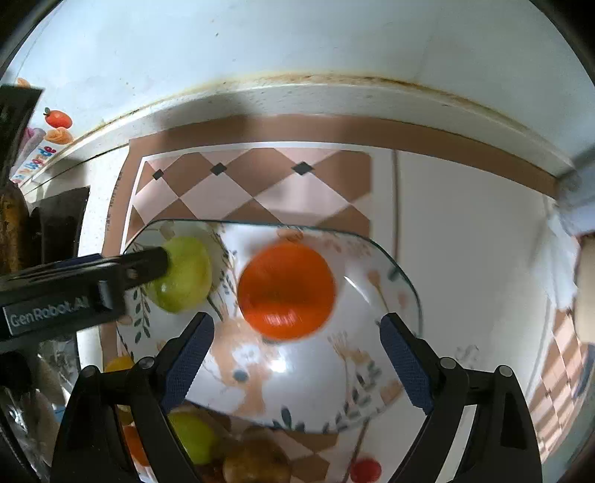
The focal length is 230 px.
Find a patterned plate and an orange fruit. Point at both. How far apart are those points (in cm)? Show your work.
Patterned plate: at (372, 371), depth ~ 15.3 cm
Orange fruit: at (286, 290), depth ~ 12.6 cm
Offset across the image ~ 9.5 cm
Depth offset = 15.3 - 12.6 = 2.7 cm
Distance = sqrt(offset across the image**2 + depth offset**2) = sqrt(9.5**2 + 2.7**2) = 9.9 cm
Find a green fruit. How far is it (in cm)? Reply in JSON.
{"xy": [186, 275], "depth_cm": 14.3}
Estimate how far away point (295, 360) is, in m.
0.17
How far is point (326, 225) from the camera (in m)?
0.18
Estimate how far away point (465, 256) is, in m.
0.16
